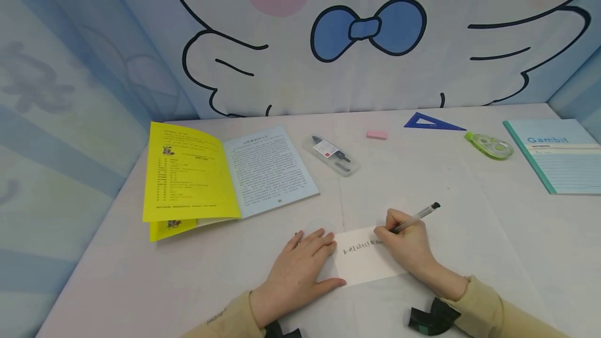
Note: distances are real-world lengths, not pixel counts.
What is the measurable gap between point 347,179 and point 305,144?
0.134 m

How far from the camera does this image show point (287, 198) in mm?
449

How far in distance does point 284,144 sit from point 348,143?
0.148 meters

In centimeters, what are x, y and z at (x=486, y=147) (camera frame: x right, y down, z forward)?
(39.5, -5.3, 47.9)

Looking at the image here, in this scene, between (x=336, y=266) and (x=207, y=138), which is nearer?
(x=336, y=266)

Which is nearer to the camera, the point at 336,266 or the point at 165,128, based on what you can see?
the point at 336,266

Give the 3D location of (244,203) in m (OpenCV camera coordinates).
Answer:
(-0.108, 0.071, 0.449)

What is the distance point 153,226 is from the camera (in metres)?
0.398

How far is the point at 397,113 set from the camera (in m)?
0.586

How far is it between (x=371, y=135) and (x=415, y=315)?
382 millimetres

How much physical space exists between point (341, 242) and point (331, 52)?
1.328ft

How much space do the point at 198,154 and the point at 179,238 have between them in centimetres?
18.0

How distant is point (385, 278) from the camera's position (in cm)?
35.4

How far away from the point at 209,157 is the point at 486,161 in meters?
0.569

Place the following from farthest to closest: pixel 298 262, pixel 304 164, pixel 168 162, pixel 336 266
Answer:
pixel 304 164
pixel 168 162
pixel 336 266
pixel 298 262

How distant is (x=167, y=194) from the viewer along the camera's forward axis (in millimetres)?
375

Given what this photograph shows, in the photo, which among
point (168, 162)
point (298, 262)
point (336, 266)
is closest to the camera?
point (298, 262)

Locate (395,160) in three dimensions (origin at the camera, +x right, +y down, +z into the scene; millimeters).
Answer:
(210, -26, 494)

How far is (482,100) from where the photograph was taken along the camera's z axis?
55.9cm

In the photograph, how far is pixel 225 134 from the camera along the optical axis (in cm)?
56.5

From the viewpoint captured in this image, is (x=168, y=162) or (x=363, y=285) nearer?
(x=363, y=285)

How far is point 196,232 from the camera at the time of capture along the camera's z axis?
17.04 inches

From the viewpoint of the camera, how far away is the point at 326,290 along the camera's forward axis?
0.339 meters
